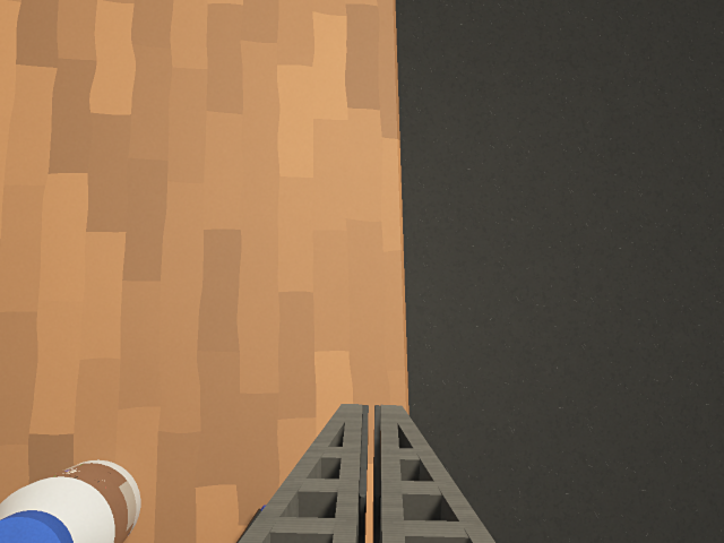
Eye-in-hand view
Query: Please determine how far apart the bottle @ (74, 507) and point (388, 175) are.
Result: About 23.0 cm apart.
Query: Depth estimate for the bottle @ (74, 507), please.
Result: I'd estimate 23.5 cm.
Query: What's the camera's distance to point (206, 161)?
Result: Maybe 35.9 cm.
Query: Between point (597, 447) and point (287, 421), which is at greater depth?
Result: Point (597, 447), by depth.
